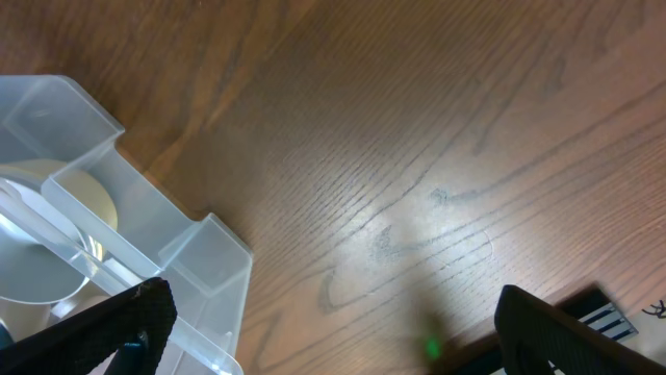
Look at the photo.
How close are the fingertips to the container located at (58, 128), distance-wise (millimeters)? 313
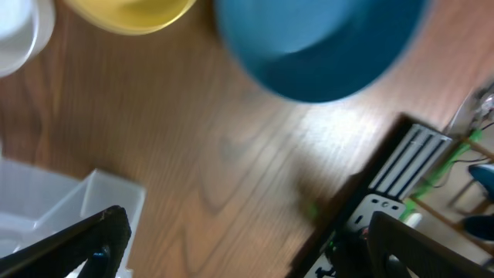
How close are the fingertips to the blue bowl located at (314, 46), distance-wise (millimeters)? 227
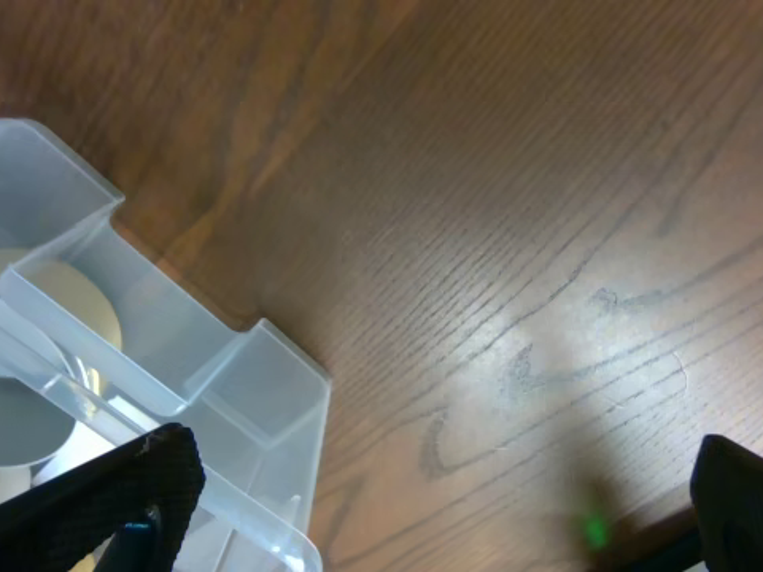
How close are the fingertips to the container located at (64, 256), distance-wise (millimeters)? 301
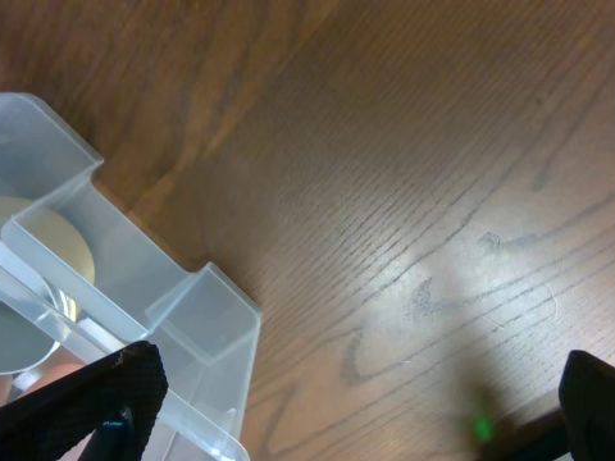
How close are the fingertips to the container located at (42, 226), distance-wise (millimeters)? 287
